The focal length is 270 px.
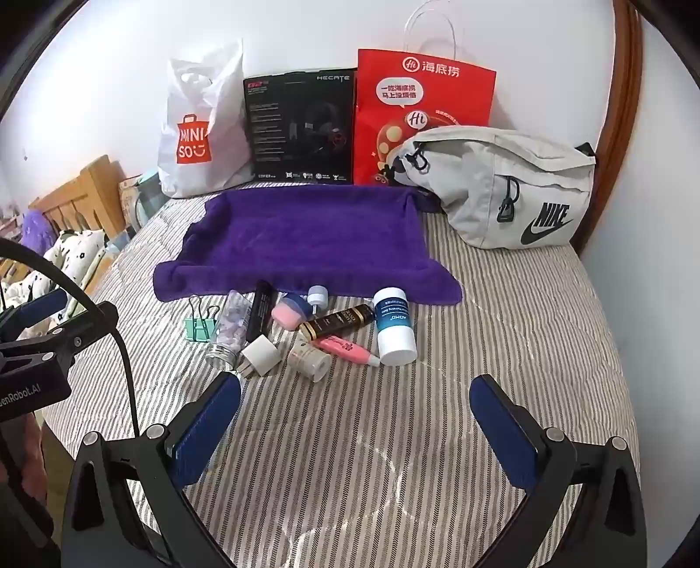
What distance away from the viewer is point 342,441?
0.685ft

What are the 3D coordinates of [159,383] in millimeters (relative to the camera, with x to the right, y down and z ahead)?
(-218, 97, 229)

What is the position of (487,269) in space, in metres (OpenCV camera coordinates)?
(0.190, -0.039, 0.355)

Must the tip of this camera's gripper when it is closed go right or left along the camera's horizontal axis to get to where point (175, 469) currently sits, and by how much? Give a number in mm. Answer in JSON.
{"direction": "left", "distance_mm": 52}

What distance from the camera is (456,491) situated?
0.176 metres

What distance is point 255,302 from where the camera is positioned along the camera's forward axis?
28.9cm

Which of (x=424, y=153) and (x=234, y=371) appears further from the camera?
(x=424, y=153)

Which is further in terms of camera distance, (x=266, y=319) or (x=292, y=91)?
(x=292, y=91)

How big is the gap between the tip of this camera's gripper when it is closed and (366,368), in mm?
135

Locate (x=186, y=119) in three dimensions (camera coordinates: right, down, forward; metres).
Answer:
(-0.320, -0.335, 0.346)

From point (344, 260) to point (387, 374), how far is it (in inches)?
6.47

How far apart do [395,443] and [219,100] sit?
58.2cm

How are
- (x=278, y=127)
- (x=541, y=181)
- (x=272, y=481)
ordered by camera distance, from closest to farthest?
(x=272, y=481)
(x=541, y=181)
(x=278, y=127)

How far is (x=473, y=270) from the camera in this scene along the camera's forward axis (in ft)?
1.163

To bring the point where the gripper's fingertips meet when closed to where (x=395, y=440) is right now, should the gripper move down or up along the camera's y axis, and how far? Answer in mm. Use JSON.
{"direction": "down", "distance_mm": 89}

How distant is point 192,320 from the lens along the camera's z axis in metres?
0.269

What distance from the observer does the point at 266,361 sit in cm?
24.1

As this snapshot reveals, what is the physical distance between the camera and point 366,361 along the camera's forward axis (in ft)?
0.837

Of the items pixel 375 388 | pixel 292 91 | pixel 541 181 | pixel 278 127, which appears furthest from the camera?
pixel 278 127

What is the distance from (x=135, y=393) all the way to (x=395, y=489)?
0.292m

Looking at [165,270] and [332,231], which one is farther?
[332,231]

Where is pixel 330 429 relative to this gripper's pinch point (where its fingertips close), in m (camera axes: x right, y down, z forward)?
(-0.024, 0.080, 0.087)

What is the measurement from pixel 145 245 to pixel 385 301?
1.516 ft

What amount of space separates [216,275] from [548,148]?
1.819ft

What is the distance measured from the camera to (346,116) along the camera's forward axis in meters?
0.395

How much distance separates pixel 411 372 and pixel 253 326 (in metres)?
0.170

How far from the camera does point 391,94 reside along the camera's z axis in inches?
13.25
